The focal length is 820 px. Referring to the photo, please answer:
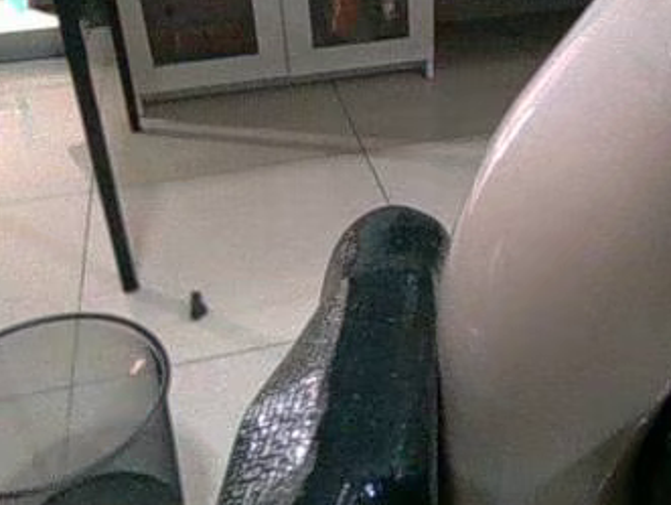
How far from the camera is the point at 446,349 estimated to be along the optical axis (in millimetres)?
66

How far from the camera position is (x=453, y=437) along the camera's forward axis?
0.068m

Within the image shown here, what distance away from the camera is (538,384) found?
61 mm

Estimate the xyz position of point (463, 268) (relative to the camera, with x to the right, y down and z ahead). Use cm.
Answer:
(1.0, 0.1, 6.3)

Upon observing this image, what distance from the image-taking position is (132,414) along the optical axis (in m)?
0.929

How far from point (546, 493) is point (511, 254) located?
0.022 metres

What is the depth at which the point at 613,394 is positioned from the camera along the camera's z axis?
61 millimetres

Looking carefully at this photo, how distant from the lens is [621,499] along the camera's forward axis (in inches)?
2.77

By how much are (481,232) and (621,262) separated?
0.011 meters

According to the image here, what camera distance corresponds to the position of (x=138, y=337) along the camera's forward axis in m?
0.868

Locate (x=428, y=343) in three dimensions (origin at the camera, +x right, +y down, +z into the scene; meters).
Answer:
(0.008, 0.007, 0.067)

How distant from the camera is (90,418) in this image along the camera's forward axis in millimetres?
948

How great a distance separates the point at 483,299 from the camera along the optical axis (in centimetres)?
6.1

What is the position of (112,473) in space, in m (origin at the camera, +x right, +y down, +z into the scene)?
(-0.195, 0.196, 0.788)

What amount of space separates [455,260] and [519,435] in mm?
15
